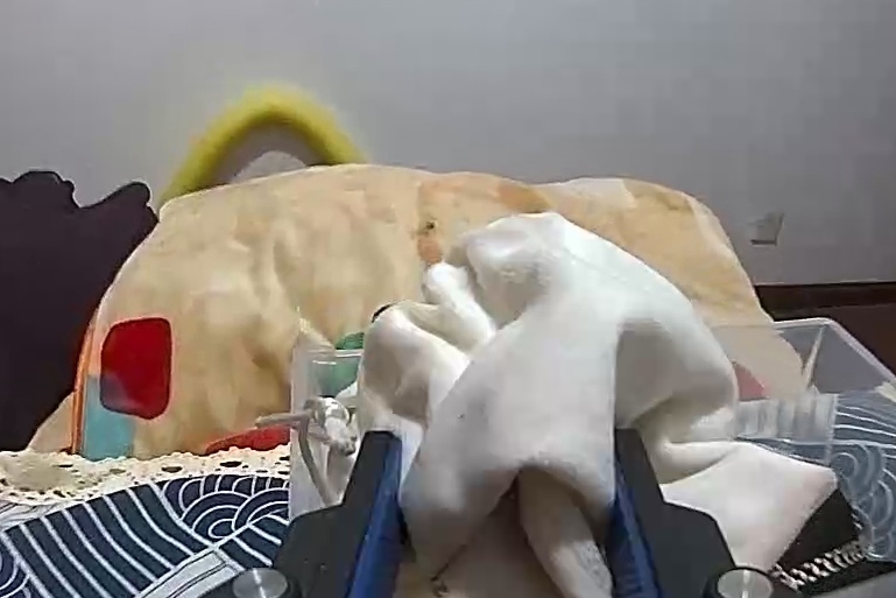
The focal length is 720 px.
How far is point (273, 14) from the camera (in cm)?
132.9
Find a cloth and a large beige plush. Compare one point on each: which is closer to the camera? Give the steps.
Cloth: pixel (540, 342), depth ≈ 11.1 cm
Large beige plush: pixel (255, 268), depth ≈ 64.9 cm
Depths: 11.1 < 64.9
Closer to the camera: cloth
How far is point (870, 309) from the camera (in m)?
2.089
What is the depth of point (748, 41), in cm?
161.6
